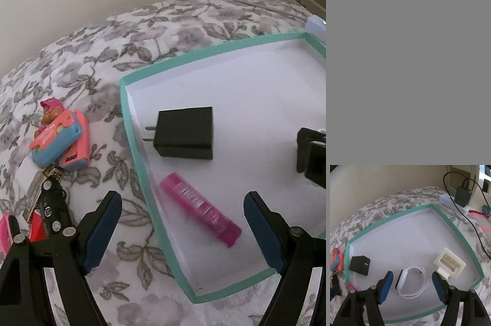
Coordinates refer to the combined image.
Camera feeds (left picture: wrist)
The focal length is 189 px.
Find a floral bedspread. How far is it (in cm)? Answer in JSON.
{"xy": [182, 26], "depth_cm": 28.5}
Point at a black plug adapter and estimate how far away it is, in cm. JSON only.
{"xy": [185, 133], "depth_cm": 15.8}
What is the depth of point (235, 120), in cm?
19.0
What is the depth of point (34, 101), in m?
0.26
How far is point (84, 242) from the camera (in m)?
0.06
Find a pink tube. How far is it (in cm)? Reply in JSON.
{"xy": [201, 209], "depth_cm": 14.5}
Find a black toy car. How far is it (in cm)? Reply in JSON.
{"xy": [52, 203], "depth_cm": 14.6}
